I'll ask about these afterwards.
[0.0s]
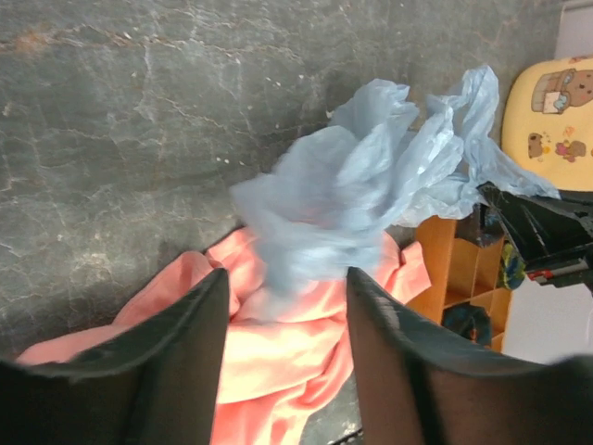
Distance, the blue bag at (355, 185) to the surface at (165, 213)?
130 millimeters

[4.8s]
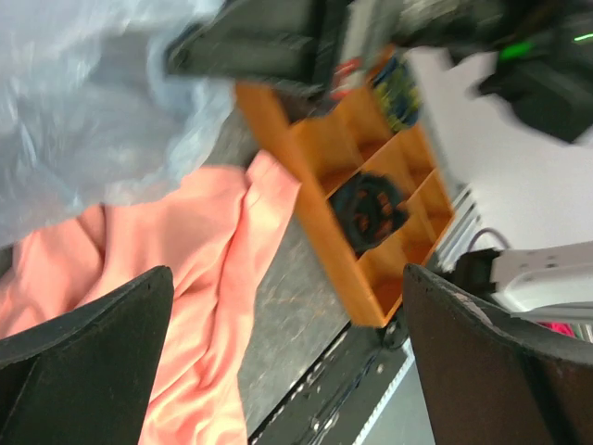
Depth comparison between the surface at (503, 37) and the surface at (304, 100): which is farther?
The surface at (304, 100)

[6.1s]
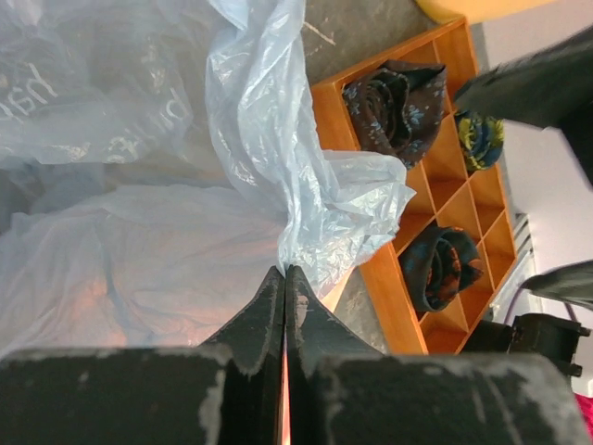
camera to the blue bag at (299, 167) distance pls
141 millimeters

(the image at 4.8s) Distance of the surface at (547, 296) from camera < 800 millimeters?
Yes

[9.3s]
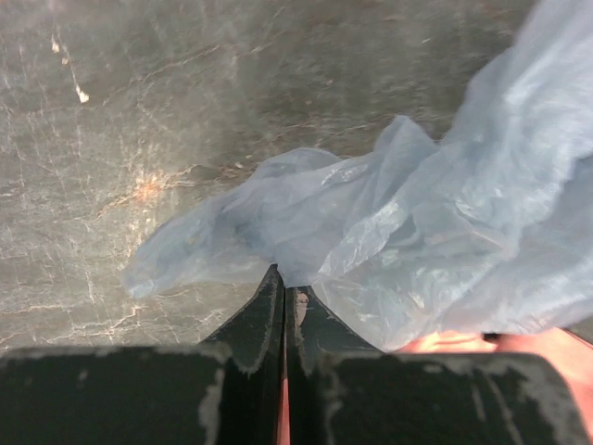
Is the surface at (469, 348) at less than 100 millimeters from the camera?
No

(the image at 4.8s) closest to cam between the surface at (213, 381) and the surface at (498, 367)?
The surface at (498, 367)

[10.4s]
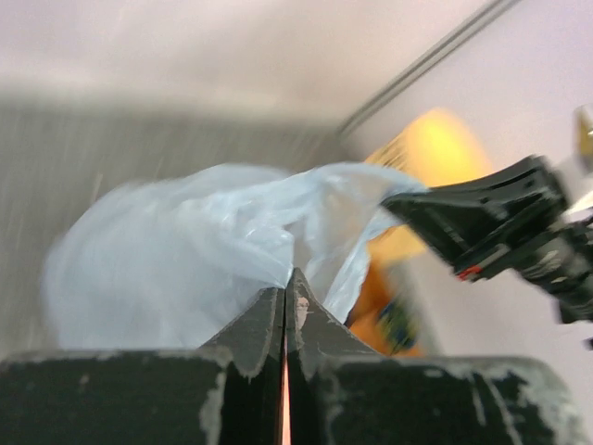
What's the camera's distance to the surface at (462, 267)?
335 millimeters

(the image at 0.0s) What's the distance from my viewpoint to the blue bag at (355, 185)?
272 millimeters

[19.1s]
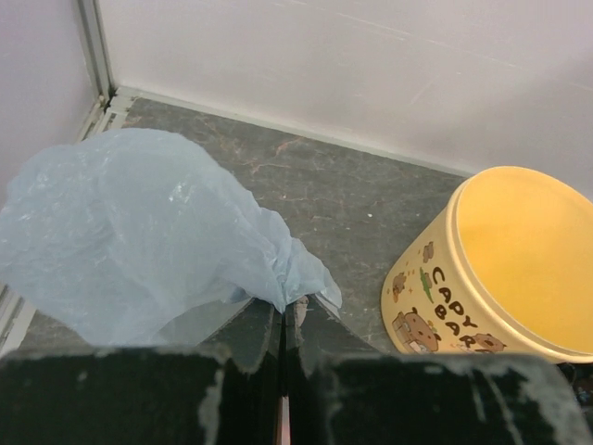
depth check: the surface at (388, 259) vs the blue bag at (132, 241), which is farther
The surface at (388, 259)

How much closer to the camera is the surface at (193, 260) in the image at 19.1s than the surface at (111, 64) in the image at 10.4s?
436 millimeters

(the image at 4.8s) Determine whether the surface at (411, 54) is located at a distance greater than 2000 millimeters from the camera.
No

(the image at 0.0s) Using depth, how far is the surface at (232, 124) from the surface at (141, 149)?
71 millimeters

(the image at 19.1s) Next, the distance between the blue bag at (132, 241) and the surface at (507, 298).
621 millimeters

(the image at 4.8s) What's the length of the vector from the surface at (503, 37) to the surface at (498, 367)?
237 millimeters

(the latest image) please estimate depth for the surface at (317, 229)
682 millimeters

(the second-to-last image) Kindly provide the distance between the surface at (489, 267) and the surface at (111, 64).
566 millimeters

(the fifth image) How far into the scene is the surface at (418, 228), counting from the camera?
350 millimeters

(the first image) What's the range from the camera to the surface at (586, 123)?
547 millimeters

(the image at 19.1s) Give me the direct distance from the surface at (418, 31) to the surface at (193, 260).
610 millimeters

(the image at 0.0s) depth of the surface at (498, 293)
640 millimeters

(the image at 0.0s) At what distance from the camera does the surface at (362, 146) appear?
274 millimeters

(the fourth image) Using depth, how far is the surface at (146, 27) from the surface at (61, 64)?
45 millimeters

